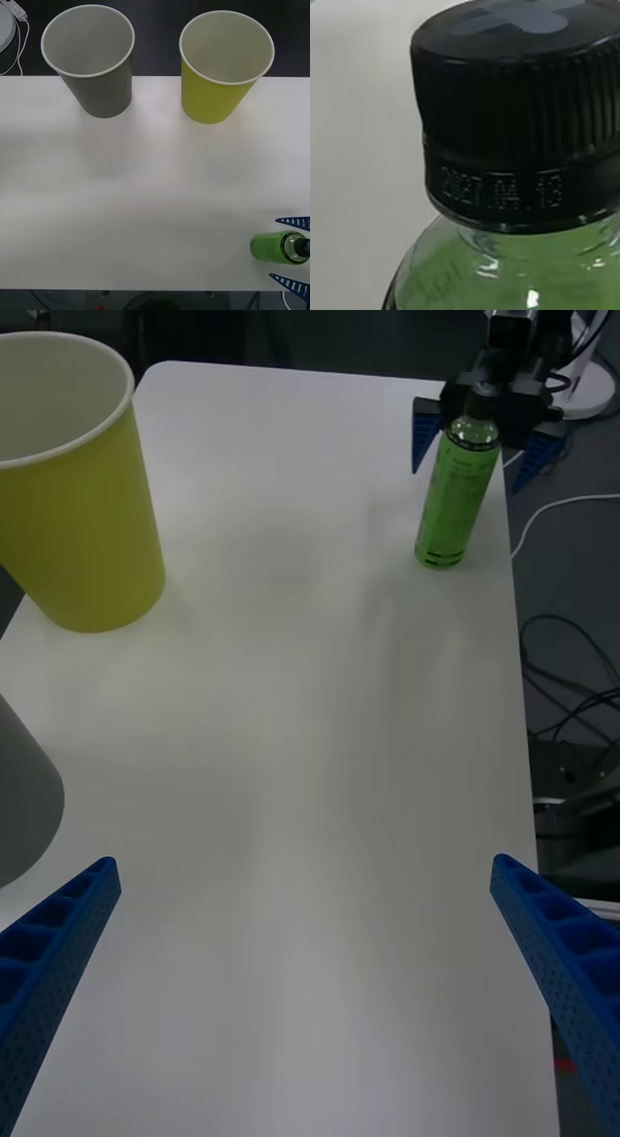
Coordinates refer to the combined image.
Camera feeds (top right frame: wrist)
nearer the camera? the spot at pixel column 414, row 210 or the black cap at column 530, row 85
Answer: Between the black cap at column 530, row 85 and the spot at pixel column 414, row 210, the nearer to the camera turns out to be the black cap at column 530, row 85.
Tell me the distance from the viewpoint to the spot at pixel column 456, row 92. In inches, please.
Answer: The camera is separated from the spot at pixel column 456, row 92 by 2.8 in.
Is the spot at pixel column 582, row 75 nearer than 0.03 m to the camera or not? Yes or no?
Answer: No
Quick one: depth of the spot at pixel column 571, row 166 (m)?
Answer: The camera sees the spot at pixel column 571, row 166 at a depth of 0.071 m.
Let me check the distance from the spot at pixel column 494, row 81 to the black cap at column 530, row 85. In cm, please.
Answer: The vector from the spot at pixel column 494, row 81 to the black cap at column 530, row 85 has a length of 0.4 cm.
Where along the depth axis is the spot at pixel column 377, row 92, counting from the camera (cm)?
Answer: The distance between the lens and the spot at pixel column 377, row 92 is 61.4 cm.
